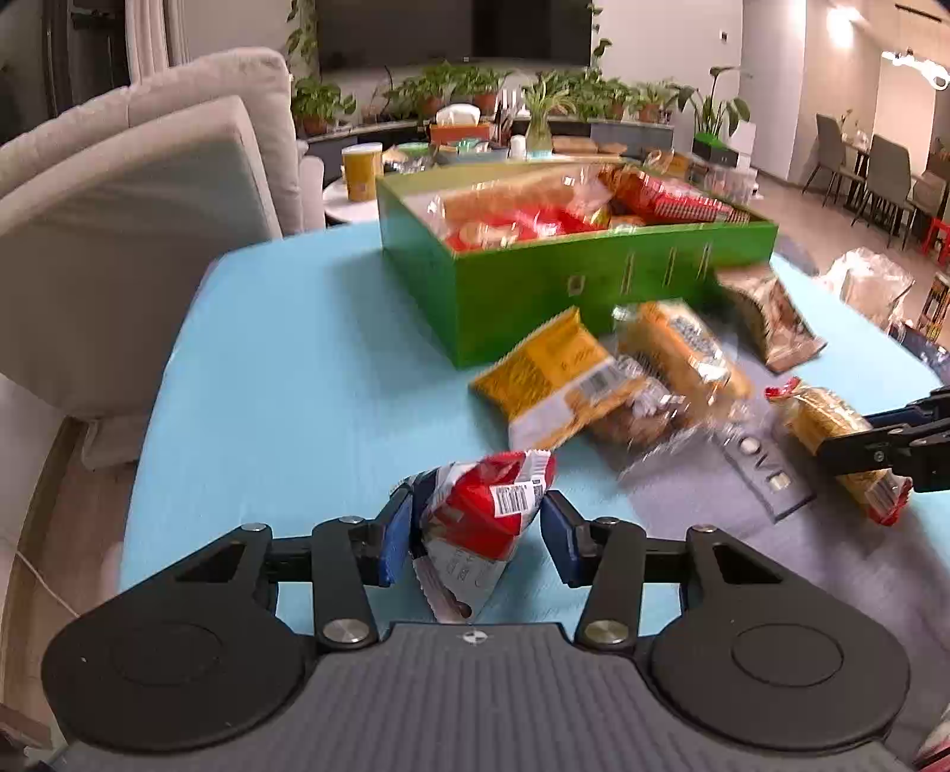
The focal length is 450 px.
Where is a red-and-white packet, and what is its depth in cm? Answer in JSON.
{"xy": [476, 515], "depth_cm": 12.9}
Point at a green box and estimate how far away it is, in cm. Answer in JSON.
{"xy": [483, 301], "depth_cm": 22.6}
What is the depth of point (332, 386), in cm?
24.1
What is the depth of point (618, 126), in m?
2.23
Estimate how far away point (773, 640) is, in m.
0.05
